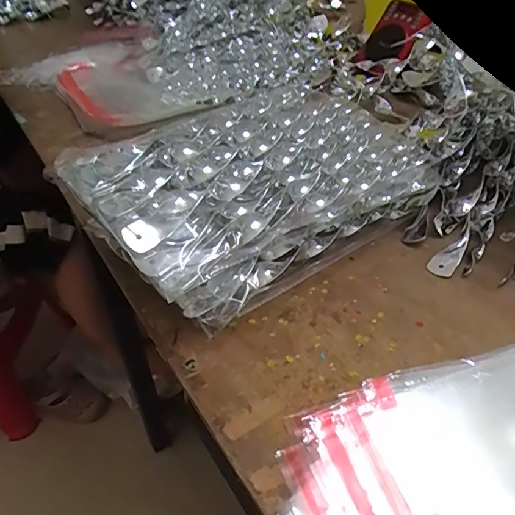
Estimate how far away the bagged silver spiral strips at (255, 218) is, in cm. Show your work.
Opposite edges: (125, 257), (366, 110)
Physical span ≈ 27.1 cm
Apparent span = √((366 − 125)² + (257 − 110)²) = 282 px
Focal length ≈ 480 px
Distance from the camera = focal length × physical span ÷ apparent span = 480 × 27.1 ÷ 282 = 46.1 cm
